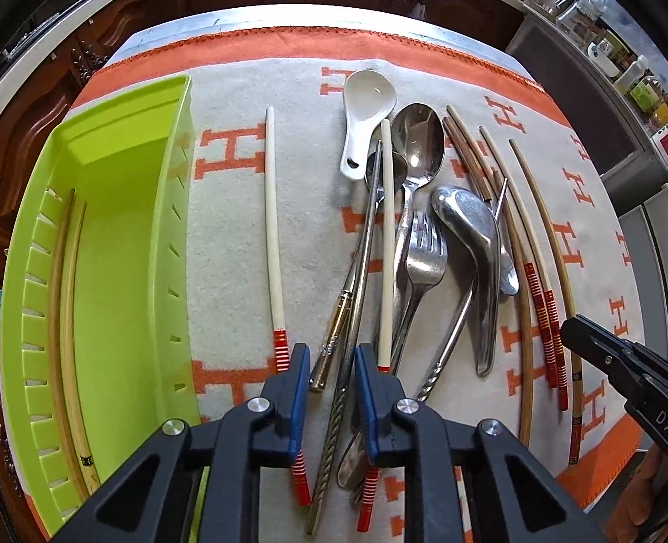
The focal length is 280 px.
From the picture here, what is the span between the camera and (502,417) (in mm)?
129

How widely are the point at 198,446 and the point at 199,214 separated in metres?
0.12

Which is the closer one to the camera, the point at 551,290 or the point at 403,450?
the point at 403,450

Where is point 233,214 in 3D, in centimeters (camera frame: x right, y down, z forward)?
(-5.5, -3.2, 14.4)

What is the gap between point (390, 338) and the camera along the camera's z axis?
125 millimetres

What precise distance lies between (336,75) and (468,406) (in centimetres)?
26.0

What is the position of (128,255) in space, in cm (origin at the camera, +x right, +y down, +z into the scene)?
(-11.6, -1.0, 12.7)

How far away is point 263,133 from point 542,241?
0.724ft

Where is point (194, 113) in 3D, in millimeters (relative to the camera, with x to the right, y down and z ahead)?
(-102, -119, 165)

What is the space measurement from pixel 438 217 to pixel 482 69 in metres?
0.28

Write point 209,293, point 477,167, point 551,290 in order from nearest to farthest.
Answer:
point 209,293, point 551,290, point 477,167

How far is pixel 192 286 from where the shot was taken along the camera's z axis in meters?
0.13

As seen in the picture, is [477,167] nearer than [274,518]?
No

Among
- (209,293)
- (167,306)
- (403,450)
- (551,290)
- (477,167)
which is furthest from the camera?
(477,167)

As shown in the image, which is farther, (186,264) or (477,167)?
(477,167)

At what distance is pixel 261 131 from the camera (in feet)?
0.54

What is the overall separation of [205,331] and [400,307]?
0.10 m

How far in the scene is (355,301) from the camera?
13.5 centimetres

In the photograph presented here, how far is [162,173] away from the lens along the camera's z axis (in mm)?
97

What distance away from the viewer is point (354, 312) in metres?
0.13

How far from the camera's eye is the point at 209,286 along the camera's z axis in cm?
13.1

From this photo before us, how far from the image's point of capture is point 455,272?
0.496 ft

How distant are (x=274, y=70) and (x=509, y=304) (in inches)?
9.96
